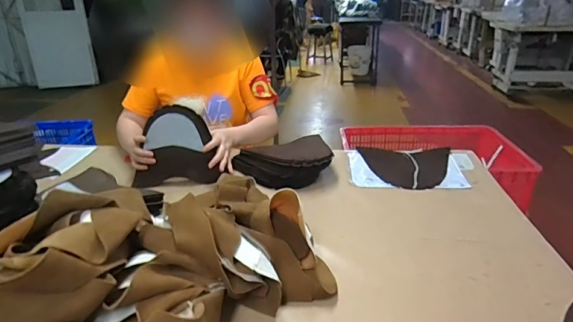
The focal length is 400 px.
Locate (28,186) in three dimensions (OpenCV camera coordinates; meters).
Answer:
(-0.533, 0.052, 0.826)

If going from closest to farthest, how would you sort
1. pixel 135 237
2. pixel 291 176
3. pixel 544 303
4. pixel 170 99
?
pixel 135 237, pixel 544 303, pixel 291 176, pixel 170 99

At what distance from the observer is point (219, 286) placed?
23.27 inches

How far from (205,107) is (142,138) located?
25.3 centimetres

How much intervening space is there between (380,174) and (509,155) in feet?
1.865

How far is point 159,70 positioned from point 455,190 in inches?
34.38

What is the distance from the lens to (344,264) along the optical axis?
750 mm

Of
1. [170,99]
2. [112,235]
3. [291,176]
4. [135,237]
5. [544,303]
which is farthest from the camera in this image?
[170,99]

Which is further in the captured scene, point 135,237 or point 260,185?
point 260,185

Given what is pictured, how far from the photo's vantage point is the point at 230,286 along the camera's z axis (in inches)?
23.44

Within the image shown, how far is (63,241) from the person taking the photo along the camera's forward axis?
19.33 inches

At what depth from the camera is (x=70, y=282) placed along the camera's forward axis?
1.495ft

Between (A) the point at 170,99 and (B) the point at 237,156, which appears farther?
(A) the point at 170,99

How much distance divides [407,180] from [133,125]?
0.776 m

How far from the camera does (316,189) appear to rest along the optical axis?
0.974 metres

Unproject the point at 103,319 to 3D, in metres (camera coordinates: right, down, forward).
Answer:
(-0.232, 0.201, 0.507)

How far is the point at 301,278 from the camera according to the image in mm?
672

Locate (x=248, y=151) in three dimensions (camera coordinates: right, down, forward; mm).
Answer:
(-101, -25, 1052)

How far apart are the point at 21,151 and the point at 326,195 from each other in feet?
2.197

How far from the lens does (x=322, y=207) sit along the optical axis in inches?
35.36

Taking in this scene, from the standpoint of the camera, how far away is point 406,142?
5.055 ft

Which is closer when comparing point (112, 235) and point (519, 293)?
point (112, 235)

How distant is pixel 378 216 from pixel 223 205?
0.365 m
